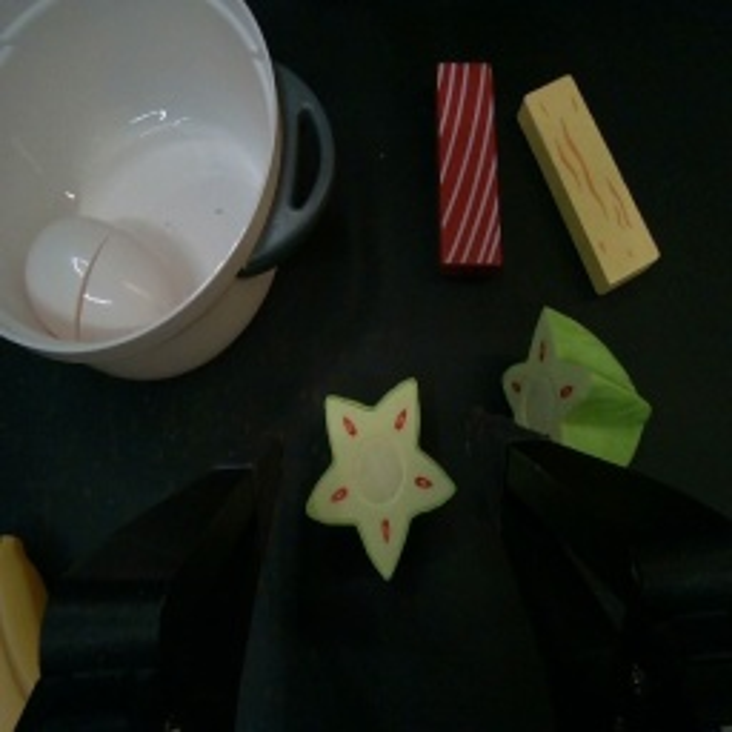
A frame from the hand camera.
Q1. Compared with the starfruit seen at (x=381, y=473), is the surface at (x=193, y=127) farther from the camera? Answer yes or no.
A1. yes

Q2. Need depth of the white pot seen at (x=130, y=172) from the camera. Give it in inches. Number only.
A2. 7.8

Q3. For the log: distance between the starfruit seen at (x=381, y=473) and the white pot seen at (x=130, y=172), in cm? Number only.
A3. 15.1

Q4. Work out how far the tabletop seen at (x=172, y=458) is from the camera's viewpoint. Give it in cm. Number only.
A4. 18.6

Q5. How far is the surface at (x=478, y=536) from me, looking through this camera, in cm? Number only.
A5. 18.0

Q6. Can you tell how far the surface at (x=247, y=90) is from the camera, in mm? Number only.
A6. 178

